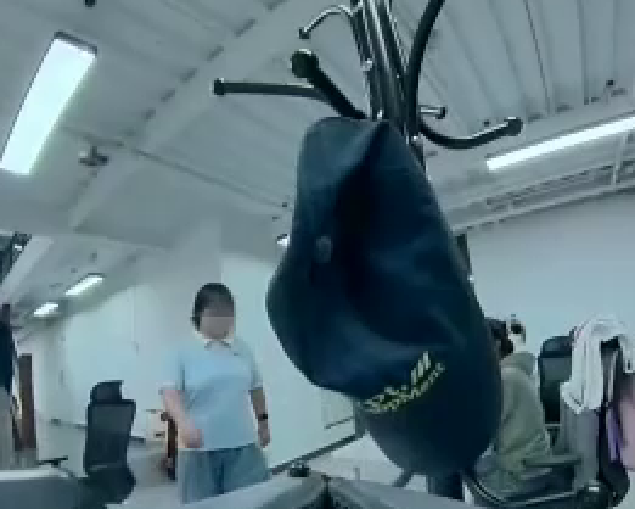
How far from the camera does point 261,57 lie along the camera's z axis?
183.8 cm

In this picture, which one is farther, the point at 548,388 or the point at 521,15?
the point at 548,388

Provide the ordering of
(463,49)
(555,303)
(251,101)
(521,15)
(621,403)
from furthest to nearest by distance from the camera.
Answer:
(555,303) > (251,101) > (463,49) > (521,15) > (621,403)

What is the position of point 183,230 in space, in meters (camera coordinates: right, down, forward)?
(-1.551, -0.302, 4.174)

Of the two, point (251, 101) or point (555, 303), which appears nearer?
point (251, 101)

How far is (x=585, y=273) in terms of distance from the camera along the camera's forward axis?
11.621 ft

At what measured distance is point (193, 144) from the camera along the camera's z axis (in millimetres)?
2832

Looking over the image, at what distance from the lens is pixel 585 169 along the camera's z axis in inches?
122.89

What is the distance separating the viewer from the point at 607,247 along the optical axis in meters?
3.43

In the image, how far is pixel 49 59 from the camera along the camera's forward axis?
1340mm

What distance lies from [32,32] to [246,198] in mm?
2366

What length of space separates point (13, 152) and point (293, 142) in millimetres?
1981

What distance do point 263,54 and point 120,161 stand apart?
1524 millimetres

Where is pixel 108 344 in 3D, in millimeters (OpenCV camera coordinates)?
(-3048, 1238, 4827)

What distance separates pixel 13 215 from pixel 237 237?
2.32 meters

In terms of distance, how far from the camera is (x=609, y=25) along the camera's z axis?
1.78m

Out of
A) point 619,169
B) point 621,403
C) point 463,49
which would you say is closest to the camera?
point 621,403

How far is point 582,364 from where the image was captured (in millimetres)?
1320

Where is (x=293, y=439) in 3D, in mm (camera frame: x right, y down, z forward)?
(-286, 2069, 3794)

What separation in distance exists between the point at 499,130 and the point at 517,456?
1.52 m

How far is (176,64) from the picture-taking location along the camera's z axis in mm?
2041

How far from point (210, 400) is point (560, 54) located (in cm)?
295.4

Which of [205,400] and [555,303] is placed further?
[555,303]
